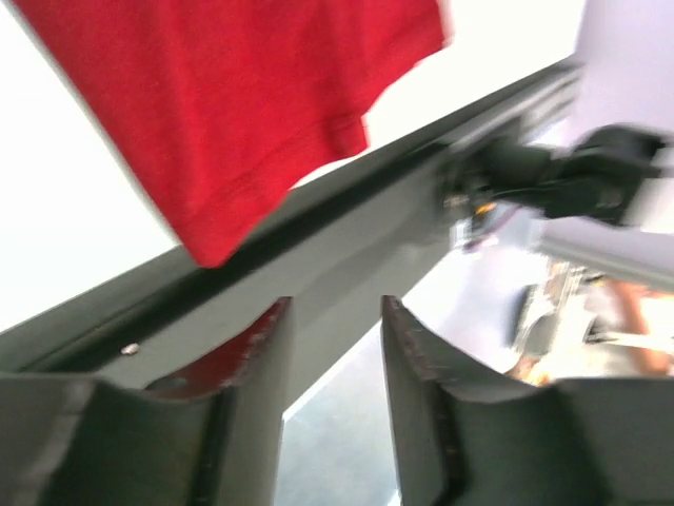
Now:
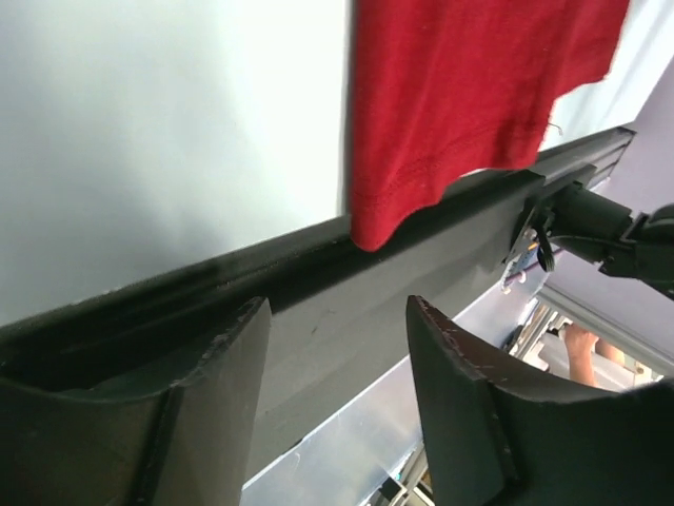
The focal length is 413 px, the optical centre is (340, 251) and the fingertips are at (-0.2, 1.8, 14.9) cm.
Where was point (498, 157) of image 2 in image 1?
[333, 151]
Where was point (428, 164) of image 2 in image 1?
[248, 180]
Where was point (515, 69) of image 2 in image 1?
[305, 75]
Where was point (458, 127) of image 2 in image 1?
[269, 140]
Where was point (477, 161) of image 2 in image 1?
[315, 161]
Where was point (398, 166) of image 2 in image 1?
[204, 193]
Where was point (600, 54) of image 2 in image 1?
[431, 26]
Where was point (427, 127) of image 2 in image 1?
[221, 153]
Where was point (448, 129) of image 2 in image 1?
[254, 146]
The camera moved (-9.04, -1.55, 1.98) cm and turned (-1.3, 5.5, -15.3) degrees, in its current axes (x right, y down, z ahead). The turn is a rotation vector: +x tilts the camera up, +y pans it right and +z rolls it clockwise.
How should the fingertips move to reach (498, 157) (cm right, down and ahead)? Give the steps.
Same point in image 1: (333, 151)
Lens distortion: small
Corrected for the turn = (333, 151) rotated by (1.3, -5.5, 15.3) degrees = (322, 137)
Shift in x = 322 - 498 = -176 px
Pixels from centre = 322 - 340 = -18 px
Depth = (focal length * move right - pixels from centre * move ahead) / shift = (413 * (-9.04) - (-18) * 1.98) / (-176) = (-3733.52 - (-35.64)) / (-176) = -3697.88 / (-176) = 21.0 cm
Right of the camera = (x - centre x) * depth / focal length = (498 - 340) * 21.0 / 413 = 8.0 cm
Down from the camera = (y - centre y) * depth / focal length = (157 - 251) * 21.0 / 413 = -4.8 cm
Offset = (right, down, depth) - fingertips = (8.0, -4.8, 21.0) - (-0.2, 1.8, 14.9) = (8.2, -6.6, 6.1) cm
Between the fingers? no
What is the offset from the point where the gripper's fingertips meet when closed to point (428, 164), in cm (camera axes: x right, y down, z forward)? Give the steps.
Same point in image 1: (248, 180)
Lens distortion: small
Corrected for the turn = (248, 180) rotated by (1.3, -5.5, 15.3) degrees = (229, 141)
Shift in x = 229 - 428 = -199 px
Pixels from centre = 229 - 340 = -111 px
Depth = (focal length * move right - pixels from centre * move ahead) / shift = (413 * (-9.04) - (-111) * 1.98) / (-199) = (-3733.52 - (-219.78)) / (-199) = -3513.74 / (-199) = 17.7 cm
Right of the camera = (x - centre x) * depth / focal length = (428 - 340) * 17.7 / 413 = 3.8 cm
Down from the camera = (y - centre y) * depth / focal length = (164 - 251) * 17.7 / 413 = -3.7 cm
Offset = (right, down, depth) - fingertips = (3.8, -3.7, 17.7) - (-0.2, 1.8, 14.9) = (4.0, -5.5, 2.8) cm
Between the fingers? no
